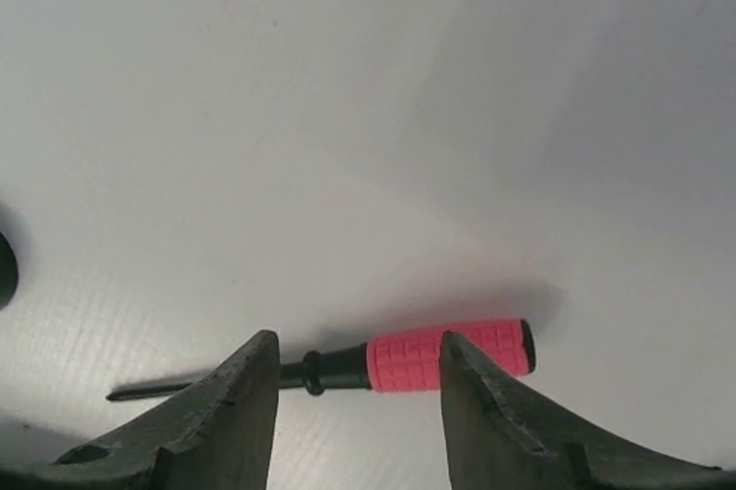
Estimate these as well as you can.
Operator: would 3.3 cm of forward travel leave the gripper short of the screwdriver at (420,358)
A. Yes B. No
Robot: B
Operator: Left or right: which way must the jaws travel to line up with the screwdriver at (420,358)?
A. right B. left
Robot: A
